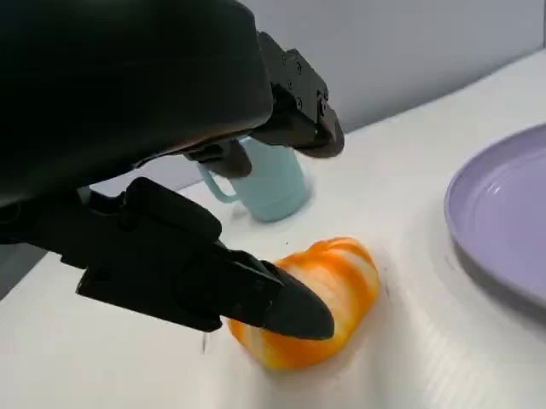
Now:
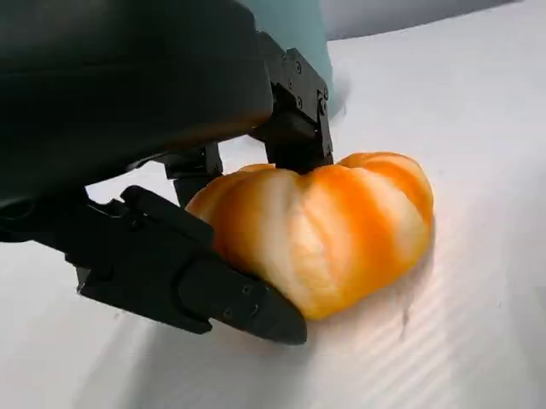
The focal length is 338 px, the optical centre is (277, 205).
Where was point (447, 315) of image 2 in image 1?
[408, 282]
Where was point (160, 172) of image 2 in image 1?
hidden
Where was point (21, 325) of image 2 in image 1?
[117, 385]
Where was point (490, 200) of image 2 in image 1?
[415, 222]
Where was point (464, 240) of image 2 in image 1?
[407, 245]
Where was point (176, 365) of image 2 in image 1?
[257, 361]
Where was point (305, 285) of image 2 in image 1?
[333, 272]
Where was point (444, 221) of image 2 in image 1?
[394, 238]
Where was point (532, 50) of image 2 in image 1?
[417, 137]
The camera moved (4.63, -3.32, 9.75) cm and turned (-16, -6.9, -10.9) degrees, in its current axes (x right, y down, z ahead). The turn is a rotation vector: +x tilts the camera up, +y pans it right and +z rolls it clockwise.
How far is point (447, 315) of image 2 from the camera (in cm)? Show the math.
Same point in image 1: (408, 282)
Lens distortion: small
Corrected for the turn = (408, 282) rotated by (16, 6.9, 10.9) degrees = (443, 216)
Disparity in y = 216 - 315 = -99 px
Pixels from centre = 216 - 205 = 11 px
Depth = (focal length · move down - pixels from centre · move ahead) / disparity = (338 · (-3.32) - 11 · 9.75) / (-99) = (-1122.16 - 107.25) / (-99) = -1229.41 / (-99) = 12.4 cm
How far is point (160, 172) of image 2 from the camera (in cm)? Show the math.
Same point in image 1: hidden, so can't triangulate
Estimated depth ≈ 28.5 cm
